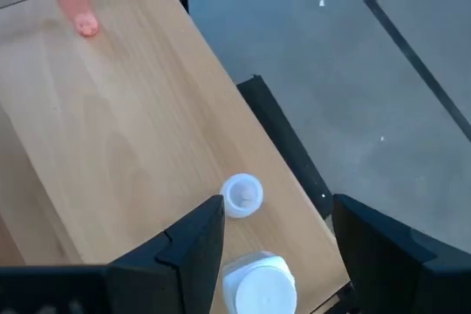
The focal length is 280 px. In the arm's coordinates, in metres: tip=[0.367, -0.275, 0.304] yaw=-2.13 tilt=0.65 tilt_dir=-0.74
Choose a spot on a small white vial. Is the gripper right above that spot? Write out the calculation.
Small white vial: at (242, 194)
Spot straight below the gripper: (242, 226)
Offset right in the image ≈ -0.006 m
Offset up in the image ≈ 0.020 m
Image right, in the arm's axes = (cos(yaw), sin(yaw)) = (cos(-2.13), sin(-2.13)) = (-0.531, -0.848)
Image up, in the arm's axes = (-sin(yaw), cos(yaw)) = (0.848, -0.531)
Move = offset right × image right + offset up × image up = -0.006 × (-0.531, -0.848) + 0.020 × (0.848, -0.531) = (0.020, -0.006) m
Goal = tip + move = (0.367, -0.275) + (0.020, -0.006) = (0.387, -0.281) m
Length of the move = √(0.020² + (-0.006)²) = 0.021 m
Lined up (within 0.02 m)? 0.021 ≥ 0.02, so no
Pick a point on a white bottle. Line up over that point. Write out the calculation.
White bottle: at (259, 286)
Spot straight below the gripper: (242, 226)
Offset right in the image ≈ 0.004 m
Offset up in the image ≈ -0.040 m
Image right, in the arm's axes = (cos(yaw), sin(yaw)) = (cos(-2.13), sin(-2.13)) = (-0.531, -0.848)
Image up, in the arm's axes = (-sin(yaw), cos(yaw)) = (0.848, -0.531)
Move = offset right × image right + offset up × image up = 0.004 × (-0.531, -0.848) + (-0.040) × (0.848, -0.531) = (-0.036, 0.018) m
Goal = tip + move = (0.367, -0.275) + (-0.036, 0.018) = (0.331, -0.257) m
Length of the move = √((-0.036)² + 0.018²) = 0.040 m
Lined up already (within 0.02 m)? 0.040 ≥ 0.02, so no
